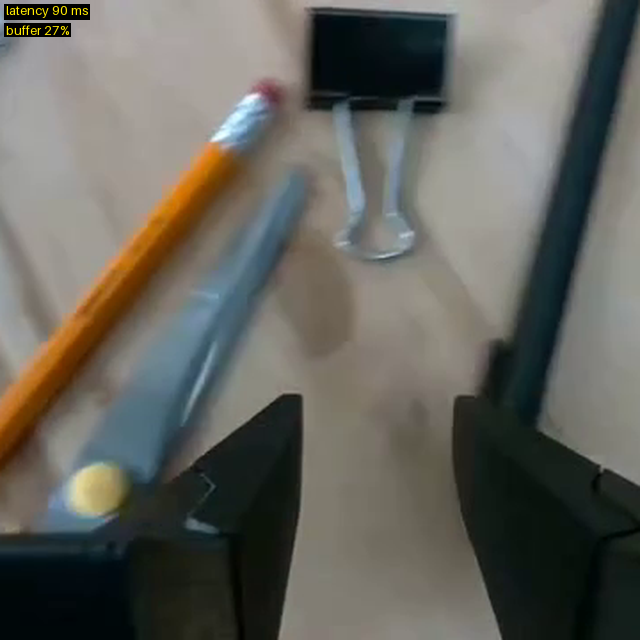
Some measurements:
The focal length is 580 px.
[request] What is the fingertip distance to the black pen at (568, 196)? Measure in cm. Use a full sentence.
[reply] The gap between the jaw tips and the black pen at (568, 196) is about 6.6 centimetres.
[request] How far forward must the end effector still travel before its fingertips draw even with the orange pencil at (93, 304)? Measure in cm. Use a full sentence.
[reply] Measured along the approach axis, the fingertips are short of the orange pencil at (93, 304) by 1.6 centimetres.
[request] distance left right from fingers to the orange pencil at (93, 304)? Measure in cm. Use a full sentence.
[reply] Lining my fingers up with the orange pencil at (93, 304) takes a sideways move of 6.0 centimetres left.
